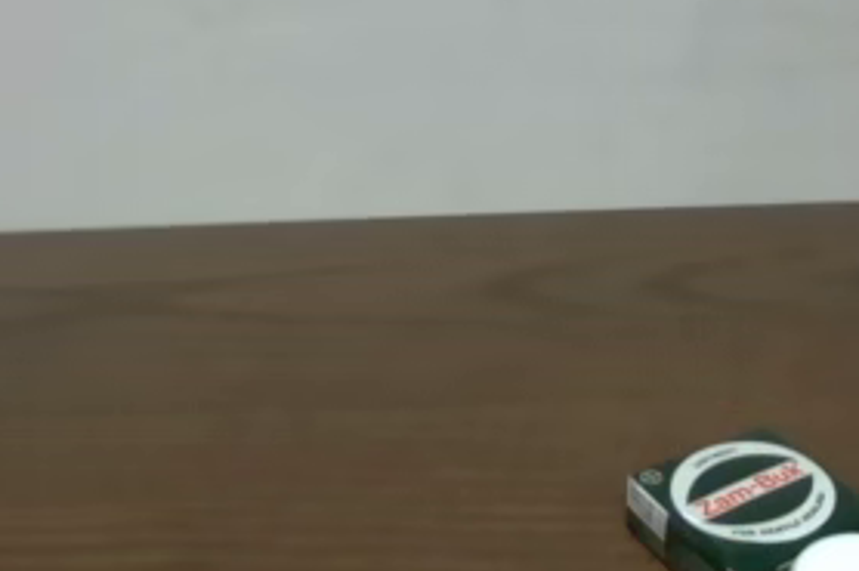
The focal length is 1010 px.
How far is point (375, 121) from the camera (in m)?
0.604
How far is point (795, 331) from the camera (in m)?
0.490
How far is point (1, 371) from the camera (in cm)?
49.2
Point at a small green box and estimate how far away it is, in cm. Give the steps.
Position in the image: (733, 501)
Edges: (669, 565), (811, 461)
Size in pixels = √((811 − 669)² + (565 − 461)²) = 176 px
True size ≈ 6.2 cm
Depth = focal length × true size / size in pixels = 1010 × 6.2 / 176 = 35.6 cm
